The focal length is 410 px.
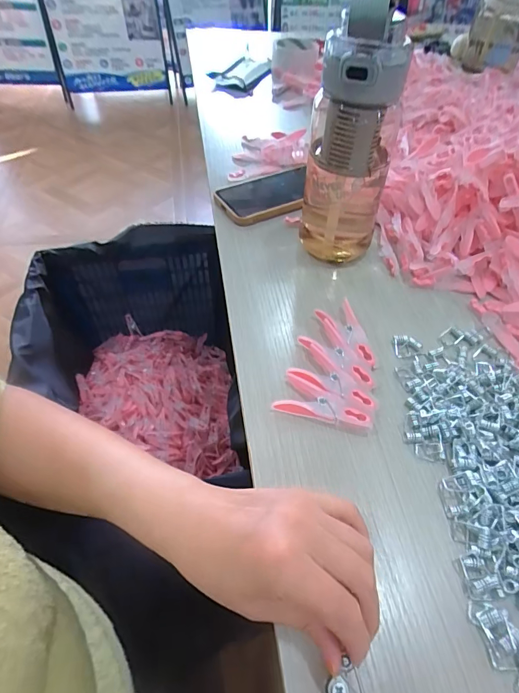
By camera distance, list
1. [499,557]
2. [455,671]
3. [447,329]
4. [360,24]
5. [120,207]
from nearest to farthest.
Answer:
[455,671] < [499,557] < [360,24] < [447,329] < [120,207]

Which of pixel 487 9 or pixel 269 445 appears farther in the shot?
pixel 487 9

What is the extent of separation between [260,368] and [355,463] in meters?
0.114

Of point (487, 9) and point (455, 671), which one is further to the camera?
point (487, 9)

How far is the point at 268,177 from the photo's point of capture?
1.810 ft

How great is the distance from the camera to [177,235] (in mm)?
1036

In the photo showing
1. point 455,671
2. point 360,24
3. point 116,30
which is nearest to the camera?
point 455,671

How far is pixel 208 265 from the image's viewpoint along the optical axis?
1.111 metres

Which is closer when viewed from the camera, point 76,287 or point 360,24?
point 360,24

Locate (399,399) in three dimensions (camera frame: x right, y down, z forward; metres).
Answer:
(0.118, 0.045, 0.335)

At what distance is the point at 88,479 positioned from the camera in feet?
0.914

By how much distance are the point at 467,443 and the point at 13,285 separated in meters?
1.585

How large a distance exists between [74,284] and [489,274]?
3.214 ft

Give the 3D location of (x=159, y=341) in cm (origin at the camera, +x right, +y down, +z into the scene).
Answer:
(-28.3, -1.2, 117.4)

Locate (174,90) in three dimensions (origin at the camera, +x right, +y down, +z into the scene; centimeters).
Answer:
(-47.5, -143.6, 238.8)

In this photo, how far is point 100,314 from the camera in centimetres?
119.3

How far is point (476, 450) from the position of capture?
0.296m

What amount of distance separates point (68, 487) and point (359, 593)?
0.206 meters

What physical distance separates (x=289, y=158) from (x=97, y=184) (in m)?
1.602

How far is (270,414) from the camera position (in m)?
0.329

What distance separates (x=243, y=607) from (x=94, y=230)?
1794 millimetres

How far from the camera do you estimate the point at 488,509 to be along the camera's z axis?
10.52 inches

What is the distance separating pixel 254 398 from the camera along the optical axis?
0.338 meters
